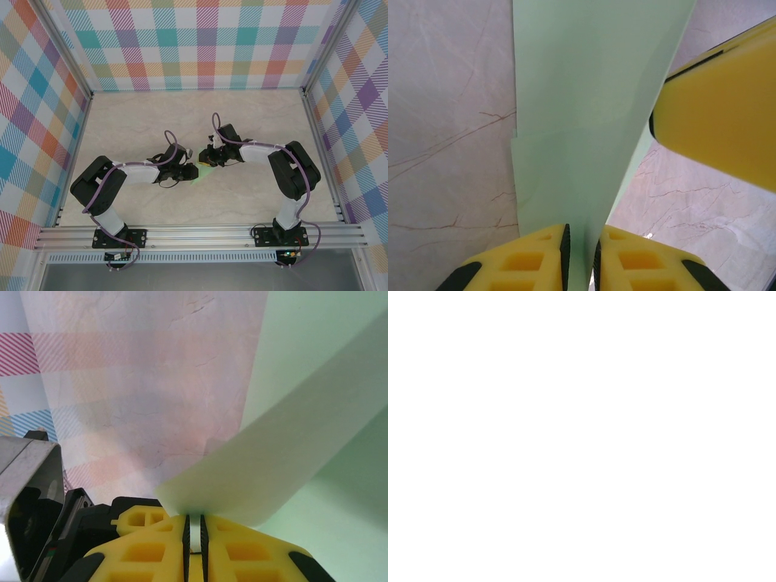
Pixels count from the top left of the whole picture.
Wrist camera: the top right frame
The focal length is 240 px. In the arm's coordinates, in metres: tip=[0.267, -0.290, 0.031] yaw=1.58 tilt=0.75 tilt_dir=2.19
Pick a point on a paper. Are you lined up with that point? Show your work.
Paper: at (582, 91)
Spot straight below the gripper: (580, 236)
Offset right in the image: about 0.008 m
Offset up in the image: about 0.059 m
Image right, in the arm's axes = (cos(yaw), sin(yaw)) = (cos(1.58), sin(1.58)) = (-0.009, 1.000)
Image up, in the arm's axes = (-sin(yaw), cos(yaw)) = (-1.000, -0.009)
Move = offset right * image right + offset up * image up = 0.008 * (-0.009, 1.000) + 0.059 * (-1.000, -0.009) = (-0.059, 0.007) m
New position = tip + move = (0.267, -0.290) + (-0.059, 0.007) = (0.208, -0.283) m
Length of the move = sqrt((-0.059)^2 + 0.007^2) = 0.059 m
Lined up (within 0.02 m)? 0.059 >= 0.02, so no
